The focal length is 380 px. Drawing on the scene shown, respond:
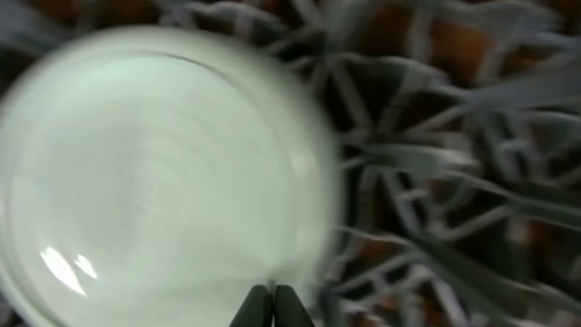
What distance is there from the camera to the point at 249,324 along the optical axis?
0.07m

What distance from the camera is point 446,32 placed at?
0.17 metres

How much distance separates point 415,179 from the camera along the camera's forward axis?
0.589 feet

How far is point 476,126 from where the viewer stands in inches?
7.00

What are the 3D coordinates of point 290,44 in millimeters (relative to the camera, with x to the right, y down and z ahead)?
(0, -54, 172)

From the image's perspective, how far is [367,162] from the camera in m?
0.18

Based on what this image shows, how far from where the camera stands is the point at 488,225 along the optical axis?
0.18m

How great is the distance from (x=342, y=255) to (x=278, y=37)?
4.19 inches

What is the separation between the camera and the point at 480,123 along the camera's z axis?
0.18 meters

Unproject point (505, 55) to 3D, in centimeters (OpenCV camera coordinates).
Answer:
(9.7, -4.9, 17.4)

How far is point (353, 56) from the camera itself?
17.3cm

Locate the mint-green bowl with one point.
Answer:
(146, 189)

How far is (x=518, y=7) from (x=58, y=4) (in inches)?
8.06

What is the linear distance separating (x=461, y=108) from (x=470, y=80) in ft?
0.04
